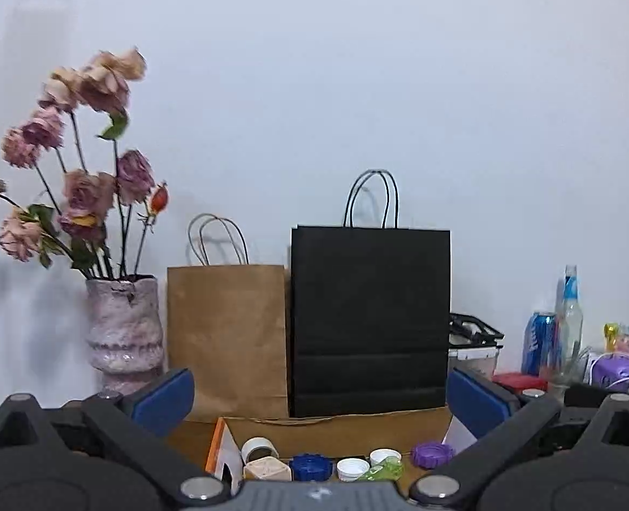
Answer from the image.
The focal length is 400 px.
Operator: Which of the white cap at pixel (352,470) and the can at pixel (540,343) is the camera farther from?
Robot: The can
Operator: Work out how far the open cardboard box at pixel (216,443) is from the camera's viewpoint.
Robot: 40.7 centimeters
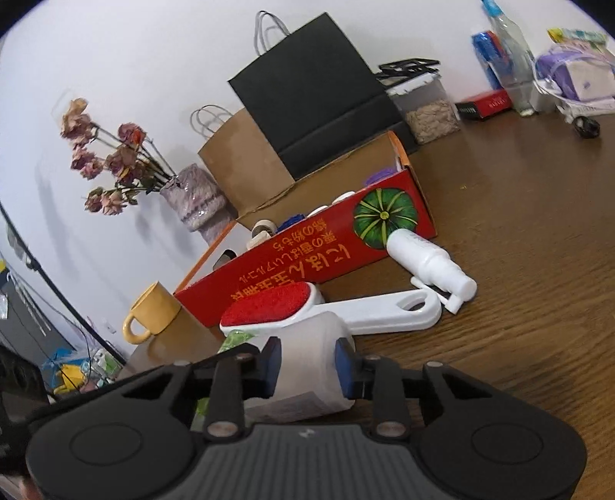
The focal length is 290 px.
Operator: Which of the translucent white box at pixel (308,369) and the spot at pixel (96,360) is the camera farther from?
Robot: The spot at pixel (96,360)
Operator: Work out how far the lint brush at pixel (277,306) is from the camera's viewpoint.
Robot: 25.5 centimeters
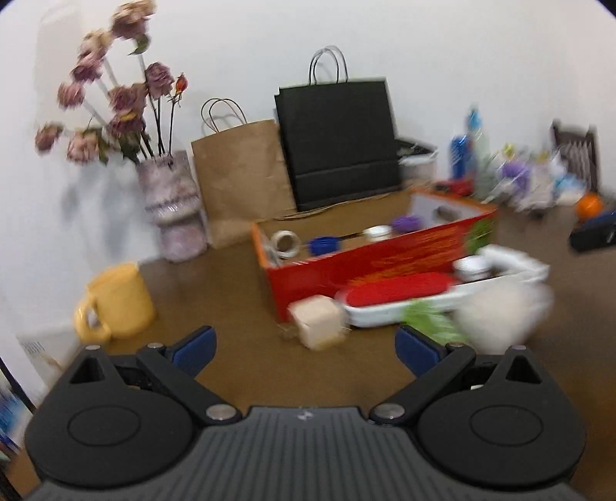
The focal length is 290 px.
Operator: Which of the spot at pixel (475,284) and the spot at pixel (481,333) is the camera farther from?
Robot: The spot at pixel (475,284)
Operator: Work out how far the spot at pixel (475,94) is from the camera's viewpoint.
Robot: 70.6 centimeters
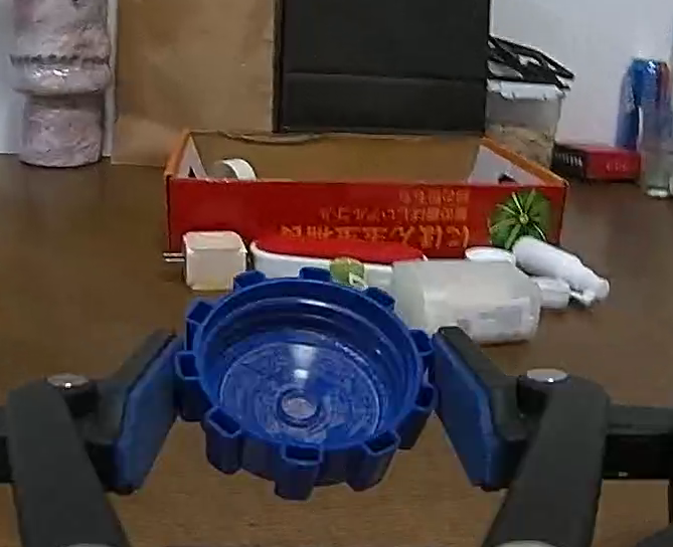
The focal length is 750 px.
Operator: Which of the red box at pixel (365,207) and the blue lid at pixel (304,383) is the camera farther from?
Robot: The red box
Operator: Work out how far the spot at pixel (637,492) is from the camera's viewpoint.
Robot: 32.4 centimeters
